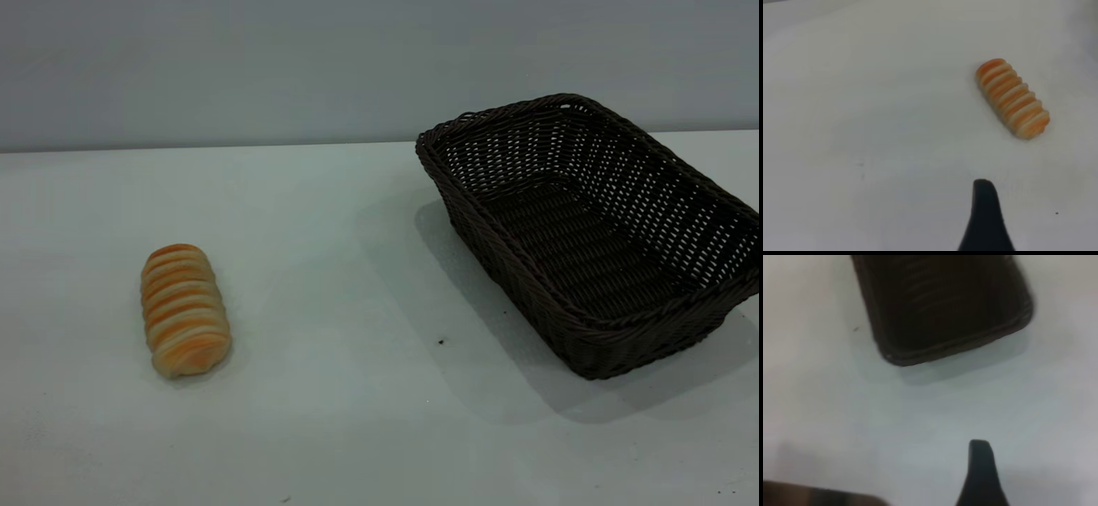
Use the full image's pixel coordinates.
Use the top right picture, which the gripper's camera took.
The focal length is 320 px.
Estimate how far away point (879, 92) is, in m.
0.552
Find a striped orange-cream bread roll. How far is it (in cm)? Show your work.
Pixel: (1013, 97)
Opposite edges: (983, 64), (1039, 134)
Span in pixels = √((1039 - 983)² + (134 - 64)²) = 90 px
True span ≈ 14.6 cm
Depth = focal length × true span / span in pixels = 320 × 14.6 / 90 = 51.9 cm
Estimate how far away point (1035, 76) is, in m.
0.559
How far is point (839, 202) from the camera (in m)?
0.478
